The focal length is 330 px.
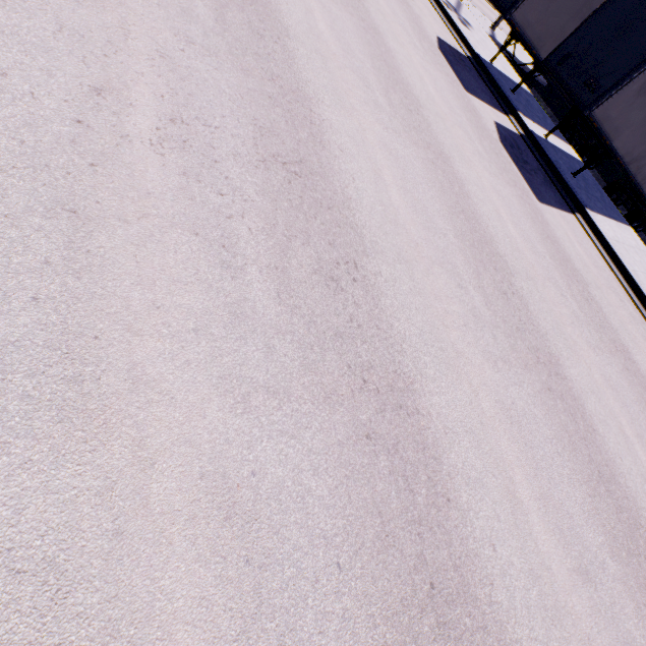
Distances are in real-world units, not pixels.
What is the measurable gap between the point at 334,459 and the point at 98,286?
2.37 meters

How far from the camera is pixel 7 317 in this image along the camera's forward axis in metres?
2.14

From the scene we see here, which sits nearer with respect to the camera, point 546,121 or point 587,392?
point 587,392

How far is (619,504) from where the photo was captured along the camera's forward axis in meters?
4.69

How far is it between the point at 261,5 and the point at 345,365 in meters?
7.27

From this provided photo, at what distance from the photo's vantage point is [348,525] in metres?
2.64

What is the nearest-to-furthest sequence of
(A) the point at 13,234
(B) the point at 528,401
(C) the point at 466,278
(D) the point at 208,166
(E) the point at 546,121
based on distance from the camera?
(A) the point at 13,234, (D) the point at 208,166, (B) the point at 528,401, (C) the point at 466,278, (E) the point at 546,121

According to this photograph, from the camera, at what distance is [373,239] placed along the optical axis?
461cm

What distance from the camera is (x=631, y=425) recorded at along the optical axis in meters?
6.04

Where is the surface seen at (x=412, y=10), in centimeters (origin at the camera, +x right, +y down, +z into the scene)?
(359, -1248, 1304)

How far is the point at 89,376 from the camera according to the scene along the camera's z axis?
2214 millimetres

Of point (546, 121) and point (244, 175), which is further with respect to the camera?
point (546, 121)

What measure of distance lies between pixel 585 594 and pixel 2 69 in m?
7.84

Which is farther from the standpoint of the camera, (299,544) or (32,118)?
(32,118)

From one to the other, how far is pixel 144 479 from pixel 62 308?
4.38 ft

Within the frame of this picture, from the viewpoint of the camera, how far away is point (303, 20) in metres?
6.94

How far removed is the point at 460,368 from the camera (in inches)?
168

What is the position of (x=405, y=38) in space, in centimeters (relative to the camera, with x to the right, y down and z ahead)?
(267, -920, 1053)

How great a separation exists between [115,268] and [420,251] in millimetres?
4094

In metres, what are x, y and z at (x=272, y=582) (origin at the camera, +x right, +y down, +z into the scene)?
(-0.34, 1.76, 2.21)

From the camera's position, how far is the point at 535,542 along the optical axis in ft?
11.7

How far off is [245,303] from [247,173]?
1826mm

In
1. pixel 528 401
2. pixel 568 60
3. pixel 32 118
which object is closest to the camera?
pixel 32 118
